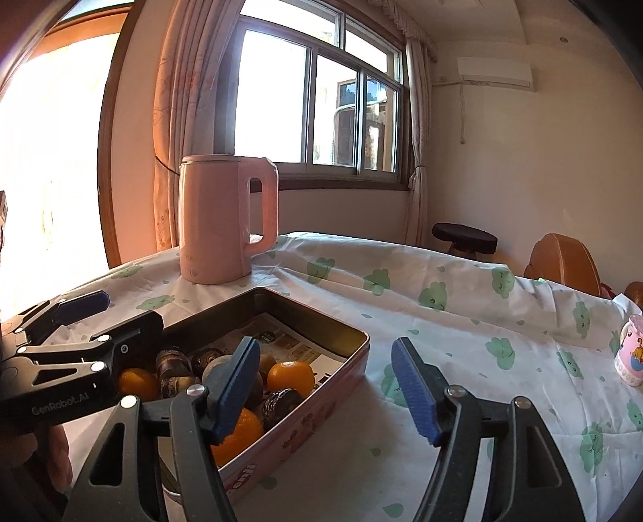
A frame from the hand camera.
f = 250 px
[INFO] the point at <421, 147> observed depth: 1.90 m
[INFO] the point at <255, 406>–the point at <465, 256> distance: 2.09 m
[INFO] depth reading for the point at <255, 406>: 0.16 m
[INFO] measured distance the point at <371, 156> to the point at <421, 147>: 0.57 m
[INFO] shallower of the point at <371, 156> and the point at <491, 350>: the point at <491, 350>
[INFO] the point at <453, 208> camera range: 2.15 m
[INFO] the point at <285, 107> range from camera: 1.19 m
